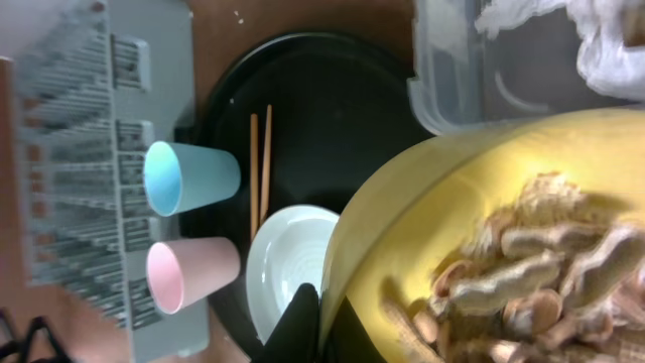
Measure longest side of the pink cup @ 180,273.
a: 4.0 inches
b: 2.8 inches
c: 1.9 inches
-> a
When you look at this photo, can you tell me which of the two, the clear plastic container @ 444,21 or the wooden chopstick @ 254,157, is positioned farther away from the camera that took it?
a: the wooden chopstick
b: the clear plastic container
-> a
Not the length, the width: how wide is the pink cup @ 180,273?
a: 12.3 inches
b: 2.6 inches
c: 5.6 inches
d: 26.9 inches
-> b
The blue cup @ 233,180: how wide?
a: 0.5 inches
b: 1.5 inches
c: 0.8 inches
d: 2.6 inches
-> d
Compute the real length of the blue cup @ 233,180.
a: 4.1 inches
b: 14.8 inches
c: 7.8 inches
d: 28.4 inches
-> a
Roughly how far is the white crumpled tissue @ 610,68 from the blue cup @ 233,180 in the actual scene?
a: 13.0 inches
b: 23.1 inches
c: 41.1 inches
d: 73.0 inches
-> a
